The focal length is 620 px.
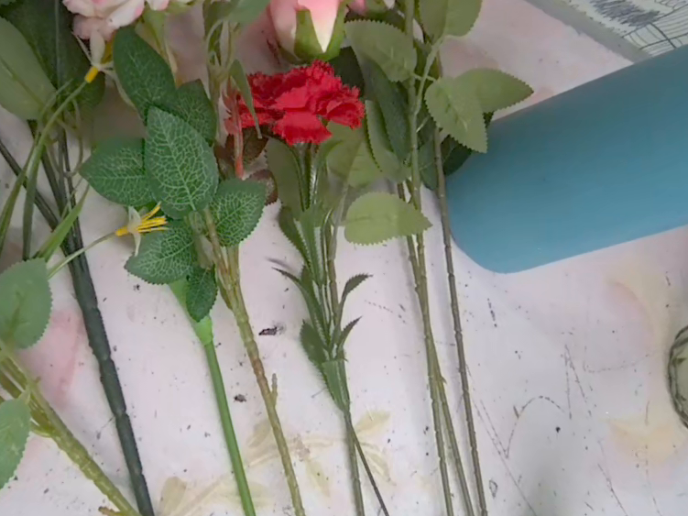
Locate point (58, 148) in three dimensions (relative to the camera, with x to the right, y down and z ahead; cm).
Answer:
(-13.5, -4.8, 27.6)

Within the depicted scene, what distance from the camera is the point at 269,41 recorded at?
1.216ft

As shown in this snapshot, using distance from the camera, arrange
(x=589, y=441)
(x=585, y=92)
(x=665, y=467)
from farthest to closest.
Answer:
(x=665, y=467), (x=589, y=441), (x=585, y=92)

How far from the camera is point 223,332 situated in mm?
331

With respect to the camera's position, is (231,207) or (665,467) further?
(665,467)

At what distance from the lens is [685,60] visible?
31.6cm

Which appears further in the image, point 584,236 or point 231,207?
point 584,236

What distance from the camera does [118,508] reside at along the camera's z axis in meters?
0.27

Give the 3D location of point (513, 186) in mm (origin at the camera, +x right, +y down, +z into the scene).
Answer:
(99, -41, 381)

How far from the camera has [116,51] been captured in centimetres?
26.7

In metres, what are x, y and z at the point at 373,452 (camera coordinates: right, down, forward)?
(0.015, 0.109, 0.375)

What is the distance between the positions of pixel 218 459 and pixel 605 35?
52.0cm

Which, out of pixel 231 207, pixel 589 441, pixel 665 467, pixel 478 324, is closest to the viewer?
pixel 231 207

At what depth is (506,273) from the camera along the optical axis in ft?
1.52

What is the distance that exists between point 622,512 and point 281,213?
349 millimetres

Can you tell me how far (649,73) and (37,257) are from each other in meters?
0.31

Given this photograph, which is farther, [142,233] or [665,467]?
[665,467]

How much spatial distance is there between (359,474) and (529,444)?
5.72 inches

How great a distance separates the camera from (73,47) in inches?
10.72

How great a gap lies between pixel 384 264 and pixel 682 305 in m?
0.33

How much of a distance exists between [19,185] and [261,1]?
14.0 centimetres

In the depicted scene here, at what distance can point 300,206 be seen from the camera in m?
0.34

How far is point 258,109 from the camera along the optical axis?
0.31m
